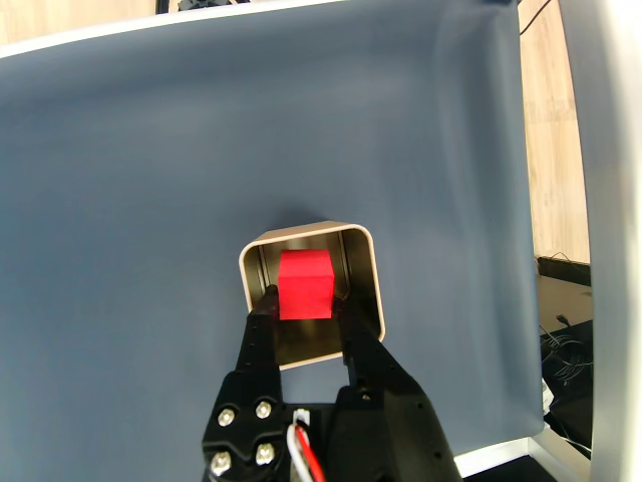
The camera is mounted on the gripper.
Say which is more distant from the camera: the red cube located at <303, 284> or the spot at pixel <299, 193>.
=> spot at pixel <299, 193>
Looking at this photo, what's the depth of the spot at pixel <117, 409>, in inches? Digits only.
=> 7.9
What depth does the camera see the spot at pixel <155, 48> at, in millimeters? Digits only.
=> 181
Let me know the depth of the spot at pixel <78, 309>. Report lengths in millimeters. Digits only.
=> 200
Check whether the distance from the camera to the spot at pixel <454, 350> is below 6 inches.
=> No.
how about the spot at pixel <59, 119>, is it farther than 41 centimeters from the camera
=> No.
